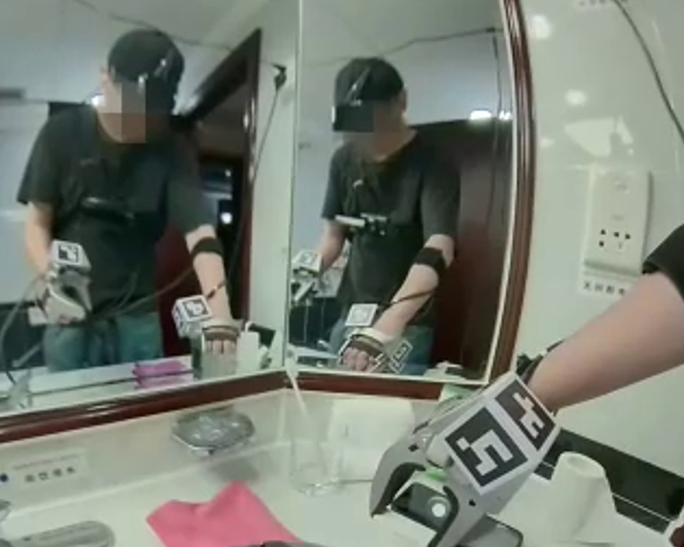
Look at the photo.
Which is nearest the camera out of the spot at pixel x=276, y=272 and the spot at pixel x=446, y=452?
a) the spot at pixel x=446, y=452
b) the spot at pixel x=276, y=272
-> a) the spot at pixel x=446, y=452
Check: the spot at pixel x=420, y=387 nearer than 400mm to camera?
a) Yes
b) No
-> b) No
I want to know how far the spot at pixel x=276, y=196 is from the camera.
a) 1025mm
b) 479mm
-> a) 1025mm
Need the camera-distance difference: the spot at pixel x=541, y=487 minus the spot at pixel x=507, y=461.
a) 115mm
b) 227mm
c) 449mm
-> b) 227mm
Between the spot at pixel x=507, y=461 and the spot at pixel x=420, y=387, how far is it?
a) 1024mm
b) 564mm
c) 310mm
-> c) 310mm
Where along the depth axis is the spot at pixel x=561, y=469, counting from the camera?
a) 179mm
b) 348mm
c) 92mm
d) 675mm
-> b) 348mm
